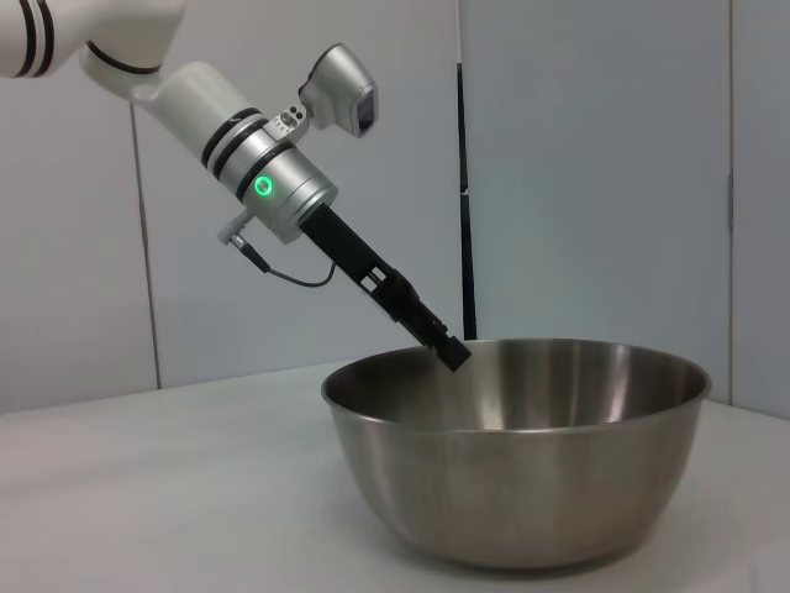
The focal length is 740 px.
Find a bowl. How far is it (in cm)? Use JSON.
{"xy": [536, 457], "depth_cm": 34.4}
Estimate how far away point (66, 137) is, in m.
0.77
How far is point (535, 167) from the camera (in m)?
0.87
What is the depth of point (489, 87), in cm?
92.3
